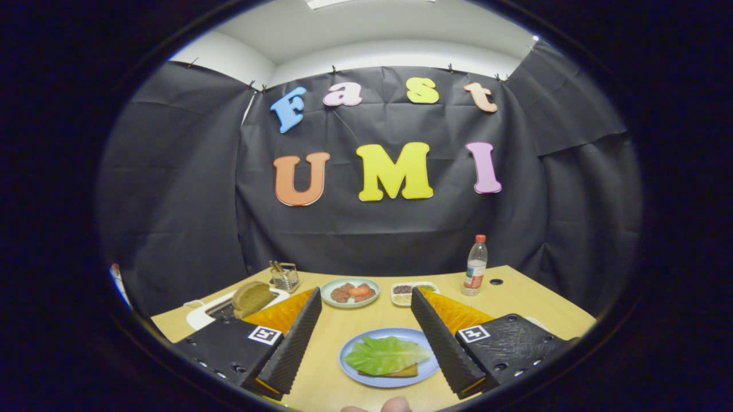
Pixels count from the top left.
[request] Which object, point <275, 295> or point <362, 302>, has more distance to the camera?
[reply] Point <362, 302>.
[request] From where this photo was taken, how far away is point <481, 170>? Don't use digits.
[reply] Eighty-two centimetres.
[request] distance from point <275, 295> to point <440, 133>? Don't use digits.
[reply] One hundred two centimetres.
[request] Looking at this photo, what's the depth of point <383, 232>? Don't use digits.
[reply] Eighty-seven centimetres.
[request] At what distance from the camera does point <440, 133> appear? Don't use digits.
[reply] Eighty-five centimetres.
